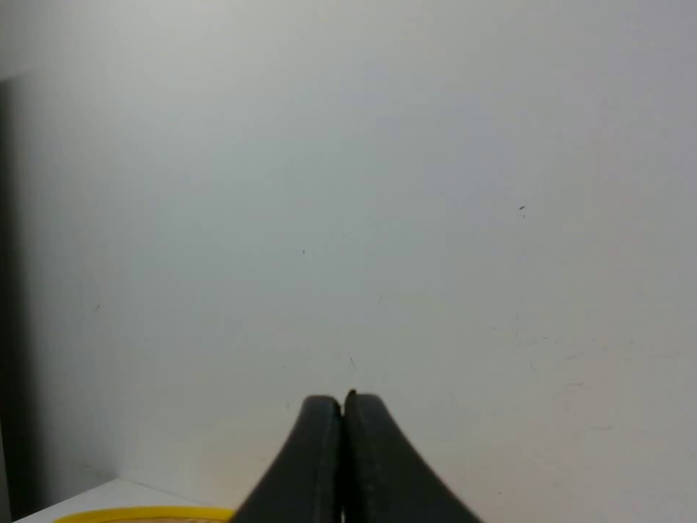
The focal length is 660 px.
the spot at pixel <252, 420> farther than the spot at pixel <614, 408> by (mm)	168
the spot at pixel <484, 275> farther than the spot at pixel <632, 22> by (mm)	70
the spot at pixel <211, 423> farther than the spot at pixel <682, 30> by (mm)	243
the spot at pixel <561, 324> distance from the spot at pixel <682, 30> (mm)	185
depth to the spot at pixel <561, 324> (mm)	435
